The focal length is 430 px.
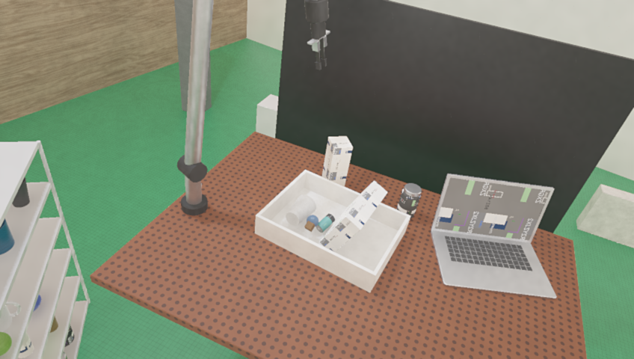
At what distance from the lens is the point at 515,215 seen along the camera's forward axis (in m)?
1.410

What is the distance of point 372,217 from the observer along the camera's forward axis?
1460mm

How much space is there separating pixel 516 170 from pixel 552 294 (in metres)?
0.576

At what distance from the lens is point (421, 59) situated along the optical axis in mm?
1623

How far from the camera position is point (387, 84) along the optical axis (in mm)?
1726

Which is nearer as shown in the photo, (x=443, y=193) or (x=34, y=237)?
(x=443, y=193)

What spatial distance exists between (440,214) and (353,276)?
39.8cm

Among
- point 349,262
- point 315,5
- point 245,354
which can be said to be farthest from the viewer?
point 315,5

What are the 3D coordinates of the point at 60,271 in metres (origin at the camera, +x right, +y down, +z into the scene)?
(-1.058, 0.378, 1.765)

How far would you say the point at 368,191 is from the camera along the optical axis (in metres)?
1.313

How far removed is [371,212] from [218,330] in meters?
0.531

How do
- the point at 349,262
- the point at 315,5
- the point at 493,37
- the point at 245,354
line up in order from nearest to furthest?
the point at 245,354 → the point at 349,262 → the point at 315,5 → the point at 493,37

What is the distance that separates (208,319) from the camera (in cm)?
108.2

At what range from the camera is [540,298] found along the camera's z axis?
1278 mm

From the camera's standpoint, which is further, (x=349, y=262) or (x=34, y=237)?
(x=34, y=237)

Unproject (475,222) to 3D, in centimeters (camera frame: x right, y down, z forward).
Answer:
(53.0, 14.3, 142.5)

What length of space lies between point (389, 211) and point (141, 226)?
1713 mm

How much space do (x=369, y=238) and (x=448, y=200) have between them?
0.284 metres

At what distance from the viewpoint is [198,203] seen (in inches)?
53.75

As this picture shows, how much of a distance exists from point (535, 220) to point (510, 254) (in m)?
0.146

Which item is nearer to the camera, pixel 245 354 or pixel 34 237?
pixel 245 354

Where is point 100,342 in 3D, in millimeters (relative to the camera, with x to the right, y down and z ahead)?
(-984, 743, 1942)

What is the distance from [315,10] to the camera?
1324mm
